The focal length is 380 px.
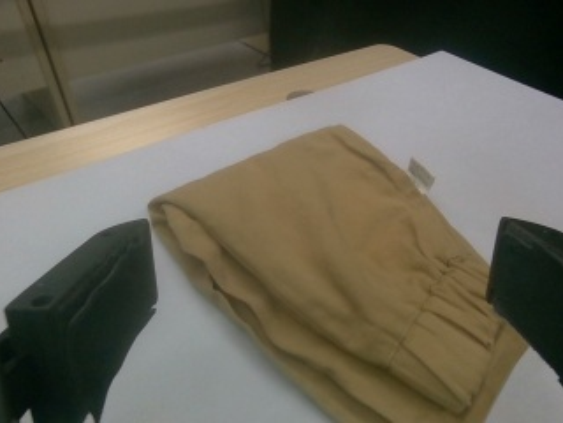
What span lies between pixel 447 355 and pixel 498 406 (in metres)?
0.05

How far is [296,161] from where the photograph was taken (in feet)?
0.98

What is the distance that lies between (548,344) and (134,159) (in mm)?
309

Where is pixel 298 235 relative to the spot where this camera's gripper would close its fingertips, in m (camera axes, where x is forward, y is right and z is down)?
(0.125, 0.001, 0.007)

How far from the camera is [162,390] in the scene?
19.0 centimetres

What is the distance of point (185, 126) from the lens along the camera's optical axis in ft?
1.31

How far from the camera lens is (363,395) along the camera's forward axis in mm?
186

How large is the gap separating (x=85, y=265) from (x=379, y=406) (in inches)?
6.43

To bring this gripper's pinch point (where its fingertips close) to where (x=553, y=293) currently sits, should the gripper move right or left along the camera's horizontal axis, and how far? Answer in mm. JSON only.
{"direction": "right", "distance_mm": 43}

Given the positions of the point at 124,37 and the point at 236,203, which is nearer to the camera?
the point at 236,203

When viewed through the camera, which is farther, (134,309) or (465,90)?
(465,90)

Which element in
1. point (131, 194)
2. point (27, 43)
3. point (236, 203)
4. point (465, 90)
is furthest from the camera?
point (27, 43)

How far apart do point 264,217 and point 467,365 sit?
13.8 centimetres

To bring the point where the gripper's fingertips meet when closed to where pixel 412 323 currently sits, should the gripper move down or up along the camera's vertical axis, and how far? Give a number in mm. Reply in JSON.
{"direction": "down", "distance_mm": 49}

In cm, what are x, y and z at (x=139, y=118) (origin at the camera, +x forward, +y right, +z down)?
(40.3, -15.0, -9.8)

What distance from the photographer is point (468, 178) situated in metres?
0.34

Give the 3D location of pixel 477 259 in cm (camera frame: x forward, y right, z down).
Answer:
(22.8, 11.8, 2.9)

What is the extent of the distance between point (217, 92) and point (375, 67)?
23.7 cm

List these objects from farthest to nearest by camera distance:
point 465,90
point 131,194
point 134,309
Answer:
point 465,90 → point 131,194 → point 134,309

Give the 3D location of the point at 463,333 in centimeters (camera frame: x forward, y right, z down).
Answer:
(19.1, 9.1, 6.1)

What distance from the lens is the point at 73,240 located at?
0.25 metres

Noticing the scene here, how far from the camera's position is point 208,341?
211mm

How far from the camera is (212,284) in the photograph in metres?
0.22

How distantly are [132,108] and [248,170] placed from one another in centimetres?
146.7

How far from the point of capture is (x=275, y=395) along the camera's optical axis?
7.59 inches

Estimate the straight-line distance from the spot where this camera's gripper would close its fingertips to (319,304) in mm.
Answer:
102

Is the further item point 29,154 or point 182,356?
point 29,154
